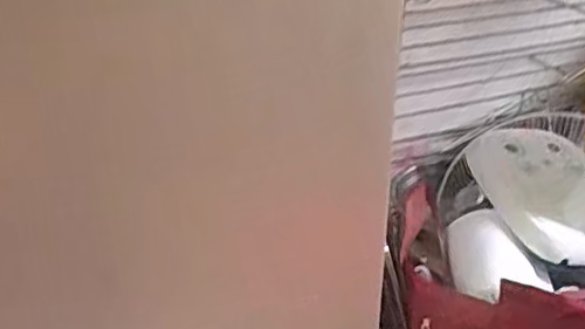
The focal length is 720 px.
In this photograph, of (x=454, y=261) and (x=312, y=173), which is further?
(x=454, y=261)

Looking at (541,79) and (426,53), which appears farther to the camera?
(541,79)

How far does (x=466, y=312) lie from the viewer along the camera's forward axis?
2.457ft

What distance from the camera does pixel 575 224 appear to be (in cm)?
82.9

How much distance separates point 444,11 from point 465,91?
8.14 inches

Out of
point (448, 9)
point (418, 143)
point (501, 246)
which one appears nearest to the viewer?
point (501, 246)

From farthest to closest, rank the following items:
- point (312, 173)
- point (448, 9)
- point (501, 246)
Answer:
point (448, 9) > point (501, 246) > point (312, 173)

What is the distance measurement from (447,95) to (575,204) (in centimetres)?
65.3

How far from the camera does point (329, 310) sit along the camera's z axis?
76.3 cm

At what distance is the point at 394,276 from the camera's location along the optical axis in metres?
0.859

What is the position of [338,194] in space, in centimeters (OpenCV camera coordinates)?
(4.4, 2.9, 67.8)

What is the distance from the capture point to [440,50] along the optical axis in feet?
4.604

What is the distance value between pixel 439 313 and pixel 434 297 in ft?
0.057

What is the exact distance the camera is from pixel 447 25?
1.381 m

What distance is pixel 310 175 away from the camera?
0.650 meters

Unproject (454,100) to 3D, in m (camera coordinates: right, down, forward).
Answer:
(0.332, -0.131, 1.463)

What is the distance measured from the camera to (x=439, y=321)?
0.776 meters

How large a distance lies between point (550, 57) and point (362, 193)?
3.465ft

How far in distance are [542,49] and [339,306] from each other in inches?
39.88

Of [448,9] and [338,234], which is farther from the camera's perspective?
[448,9]

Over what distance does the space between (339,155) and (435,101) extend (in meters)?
0.816

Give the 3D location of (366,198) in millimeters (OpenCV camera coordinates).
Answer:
(72, 33, 686)

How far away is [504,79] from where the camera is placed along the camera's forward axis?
5.086ft
